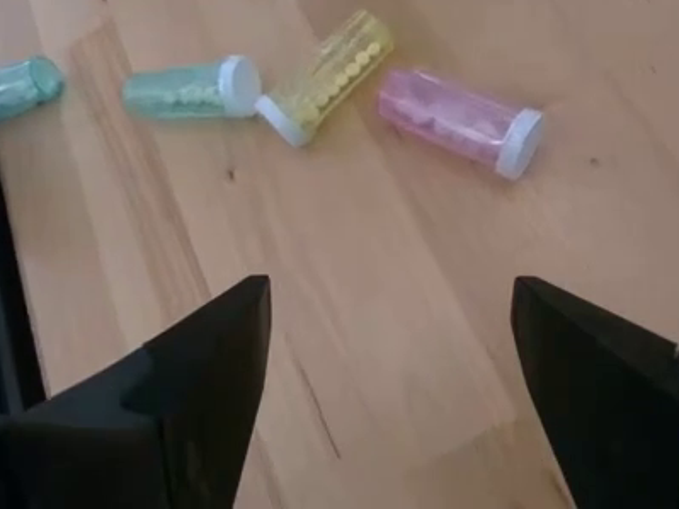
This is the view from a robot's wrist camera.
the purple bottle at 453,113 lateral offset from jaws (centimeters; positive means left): -2.9
